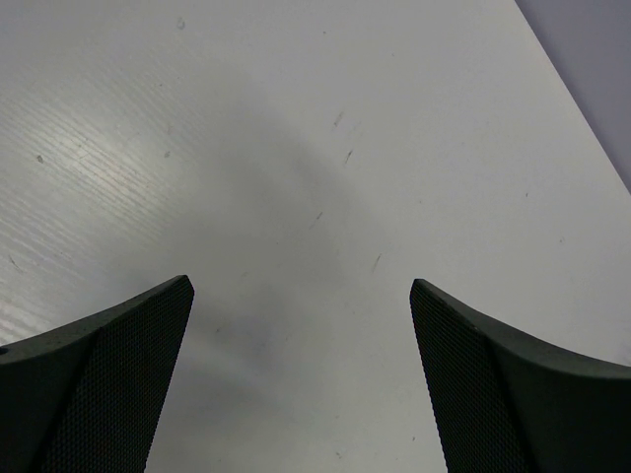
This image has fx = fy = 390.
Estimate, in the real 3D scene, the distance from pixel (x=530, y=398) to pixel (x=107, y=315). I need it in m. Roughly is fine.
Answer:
0.10
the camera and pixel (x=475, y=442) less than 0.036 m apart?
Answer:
no
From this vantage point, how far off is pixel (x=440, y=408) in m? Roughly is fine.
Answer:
0.11
